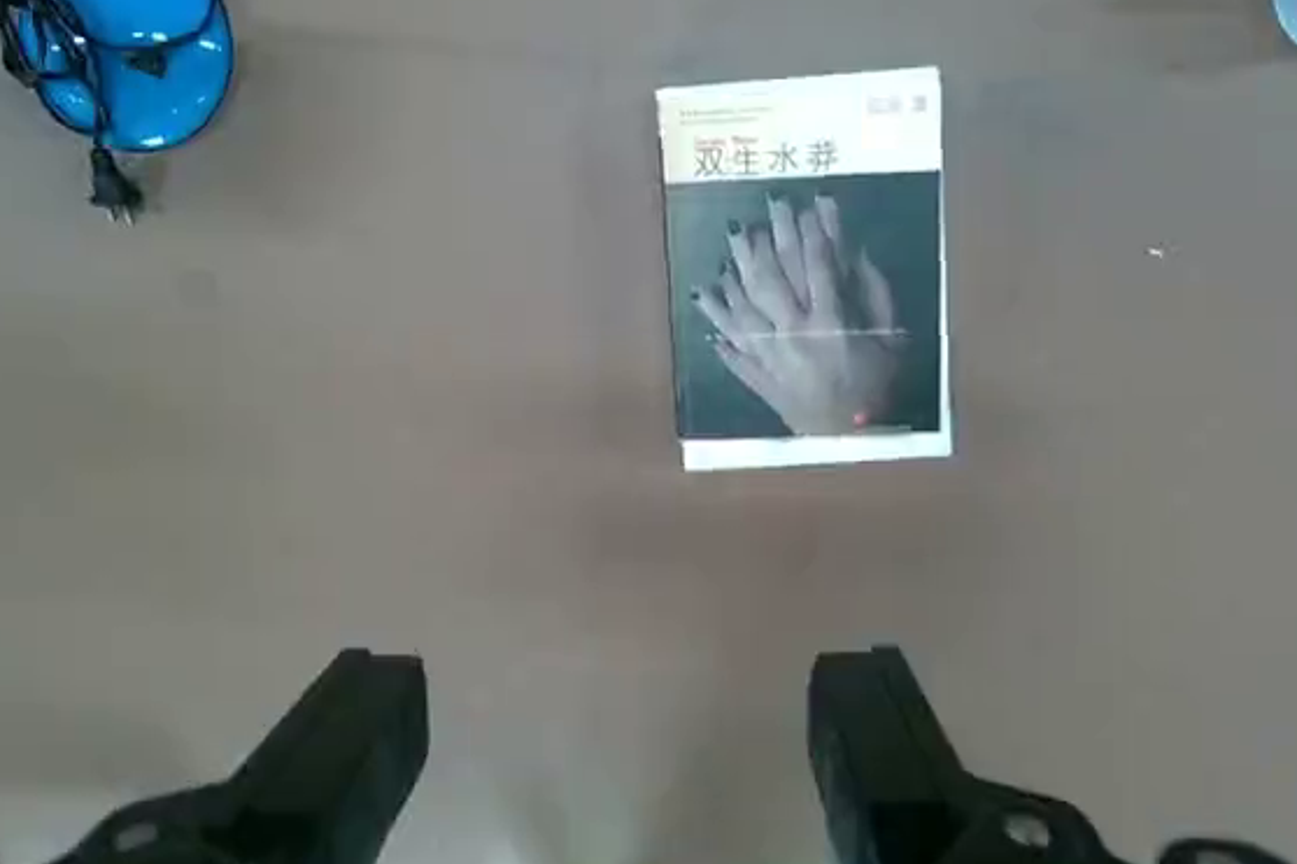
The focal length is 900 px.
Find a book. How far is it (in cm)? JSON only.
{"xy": [802, 180], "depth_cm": 54.5}
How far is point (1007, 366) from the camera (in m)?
0.606
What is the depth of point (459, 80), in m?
0.592
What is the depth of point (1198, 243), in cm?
58.5
